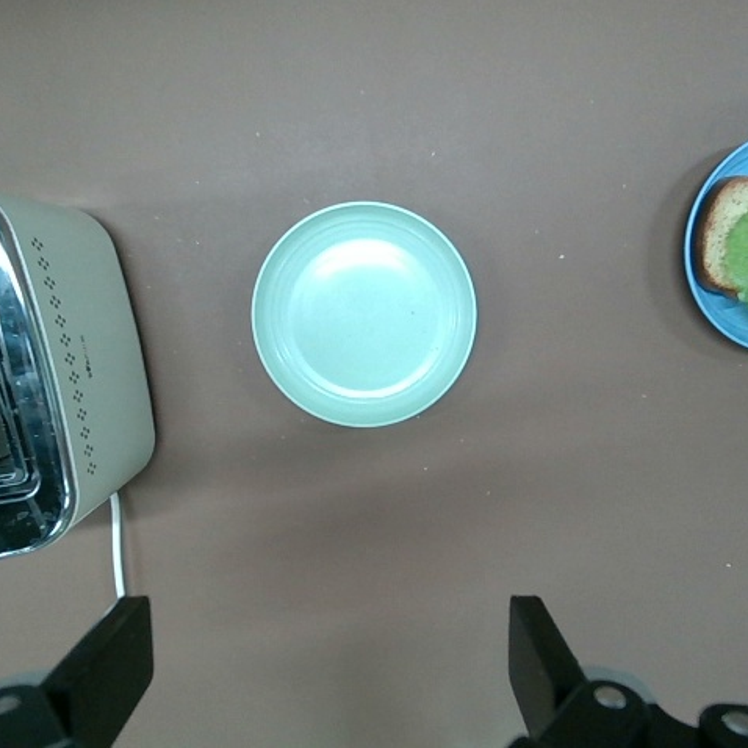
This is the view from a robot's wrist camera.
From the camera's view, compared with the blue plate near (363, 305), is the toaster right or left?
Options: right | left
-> left
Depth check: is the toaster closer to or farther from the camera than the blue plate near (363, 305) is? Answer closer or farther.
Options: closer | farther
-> closer
